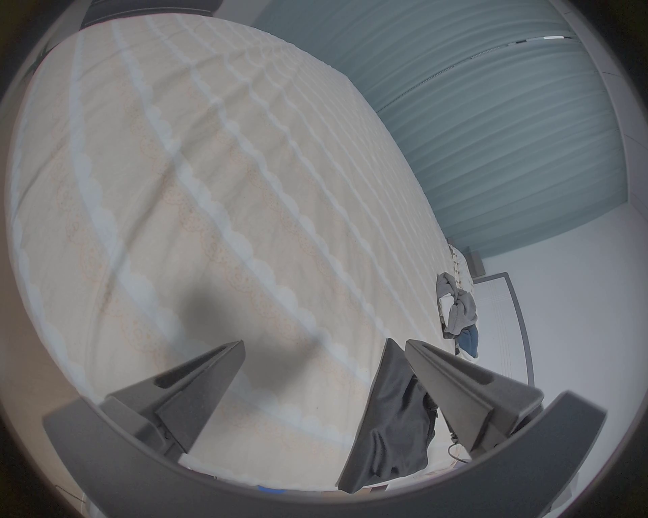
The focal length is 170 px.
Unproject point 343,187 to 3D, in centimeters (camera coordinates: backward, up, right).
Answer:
(-26.5, 11.4, 3.1)

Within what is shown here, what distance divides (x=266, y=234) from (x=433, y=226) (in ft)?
3.302

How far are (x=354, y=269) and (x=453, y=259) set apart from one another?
1359mm

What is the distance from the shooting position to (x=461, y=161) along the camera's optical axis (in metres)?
1.044

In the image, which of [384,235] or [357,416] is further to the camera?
[384,235]

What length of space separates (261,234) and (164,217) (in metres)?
0.077

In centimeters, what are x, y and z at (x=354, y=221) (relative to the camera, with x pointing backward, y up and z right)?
(-25.9, 5.8, 4.7)

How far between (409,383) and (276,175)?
35.7 cm

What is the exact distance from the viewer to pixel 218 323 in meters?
0.103

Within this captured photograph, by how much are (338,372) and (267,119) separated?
31.5cm

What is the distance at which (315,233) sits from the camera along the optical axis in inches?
7.59

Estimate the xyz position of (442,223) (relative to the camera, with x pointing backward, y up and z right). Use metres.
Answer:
(-1.446, 0.344, 1.126)

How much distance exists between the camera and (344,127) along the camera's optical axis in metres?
0.365

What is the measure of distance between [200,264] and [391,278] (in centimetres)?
28.3

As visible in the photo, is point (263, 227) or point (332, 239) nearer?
point (263, 227)

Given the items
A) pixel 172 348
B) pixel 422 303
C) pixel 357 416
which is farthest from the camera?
pixel 422 303

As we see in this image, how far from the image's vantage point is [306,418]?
0.120 meters

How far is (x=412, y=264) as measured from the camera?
403mm

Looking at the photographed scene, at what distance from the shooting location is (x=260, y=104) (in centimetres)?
18.4

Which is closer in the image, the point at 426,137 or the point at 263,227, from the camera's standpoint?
the point at 263,227

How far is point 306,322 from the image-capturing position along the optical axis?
153mm

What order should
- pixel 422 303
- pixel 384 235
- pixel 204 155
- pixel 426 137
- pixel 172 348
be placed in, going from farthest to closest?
pixel 426 137
pixel 422 303
pixel 384 235
pixel 204 155
pixel 172 348

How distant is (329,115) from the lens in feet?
1.082
